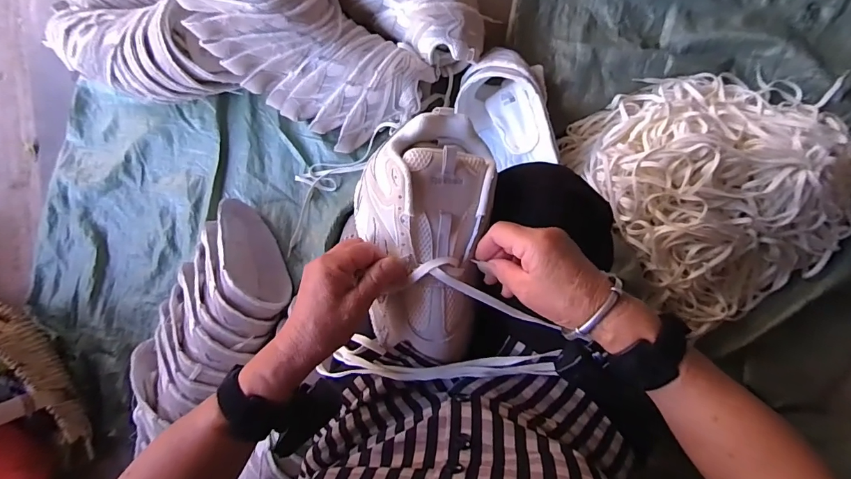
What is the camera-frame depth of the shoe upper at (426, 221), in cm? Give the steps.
Edges: (434, 109), (393, 347)
Physical size parallel to the image plane: about 23.2 cm
Size in pixels = sqrt((434 - 393)^2 + (347 - 109)^2) = 242 px
Focal length: about 410 px
Depth = focal length * physical size / size in pixels = 410 * 23.2 / 242 = 39.3 cm
